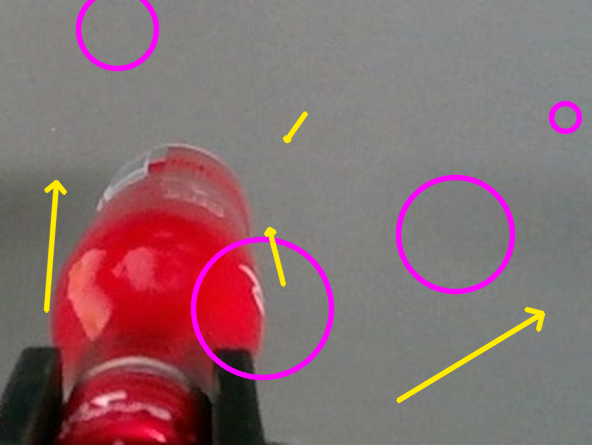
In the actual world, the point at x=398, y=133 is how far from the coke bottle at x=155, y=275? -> It comes to 0.396 meters.
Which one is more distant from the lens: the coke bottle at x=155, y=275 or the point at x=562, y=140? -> The point at x=562, y=140.
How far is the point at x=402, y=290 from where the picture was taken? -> Depth: 0.590 meters.
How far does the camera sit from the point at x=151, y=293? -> It's roughly 0.176 meters from the lens.
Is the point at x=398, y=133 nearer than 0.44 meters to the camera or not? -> No.
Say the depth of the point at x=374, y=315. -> That's 0.593 meters.
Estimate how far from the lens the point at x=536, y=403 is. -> Somewhere near 0.626 meters.
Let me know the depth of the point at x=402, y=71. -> I'd estimate 0.545 meters.
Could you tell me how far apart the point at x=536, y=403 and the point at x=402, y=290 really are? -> About 0.124 meters.
